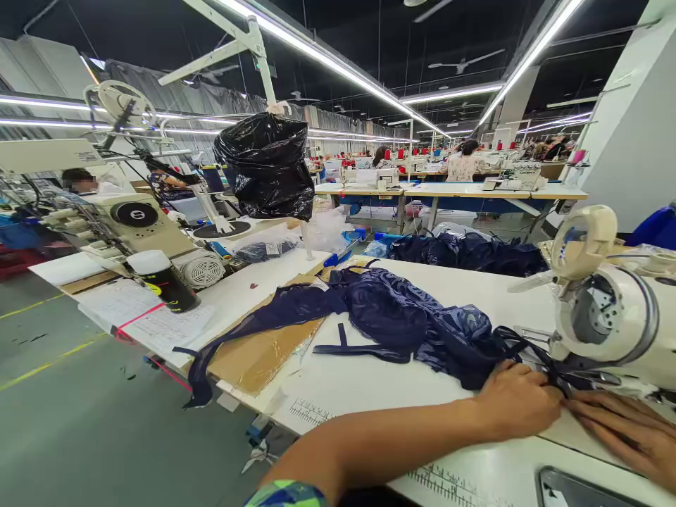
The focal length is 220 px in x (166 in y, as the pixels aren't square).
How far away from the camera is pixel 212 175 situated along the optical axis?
2.528ft

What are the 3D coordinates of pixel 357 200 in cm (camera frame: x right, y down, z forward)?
(20.8, -73.6, 231.9)

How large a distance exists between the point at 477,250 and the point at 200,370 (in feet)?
2.716

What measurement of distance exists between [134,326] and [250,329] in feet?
1.007

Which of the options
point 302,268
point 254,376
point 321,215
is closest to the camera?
point 254,376

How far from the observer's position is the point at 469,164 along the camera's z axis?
277.4cm

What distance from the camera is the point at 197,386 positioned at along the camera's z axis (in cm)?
39.4

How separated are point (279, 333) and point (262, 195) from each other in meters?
0.387

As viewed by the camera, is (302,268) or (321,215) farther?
(321,215)

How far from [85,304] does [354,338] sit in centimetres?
75.8

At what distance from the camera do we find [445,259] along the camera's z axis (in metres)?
0.745

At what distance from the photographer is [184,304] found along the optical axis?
21.49 inches

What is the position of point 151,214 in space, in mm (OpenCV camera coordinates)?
(-420, -117, 502)

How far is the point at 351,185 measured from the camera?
227.7 centimetres

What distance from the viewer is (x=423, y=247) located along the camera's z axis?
0.801 m

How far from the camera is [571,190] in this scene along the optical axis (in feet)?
5.362

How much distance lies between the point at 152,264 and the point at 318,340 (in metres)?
0.413

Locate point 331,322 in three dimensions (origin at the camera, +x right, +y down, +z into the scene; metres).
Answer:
(-0.013, 0.184, 0.450)

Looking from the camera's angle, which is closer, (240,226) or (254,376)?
(254,376)

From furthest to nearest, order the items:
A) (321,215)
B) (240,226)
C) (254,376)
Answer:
(321,215) → (240,226) → (254,376)

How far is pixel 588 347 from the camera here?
21.1cm

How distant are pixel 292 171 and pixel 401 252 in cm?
56.1

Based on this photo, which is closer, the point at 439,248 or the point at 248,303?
the point at 248,303
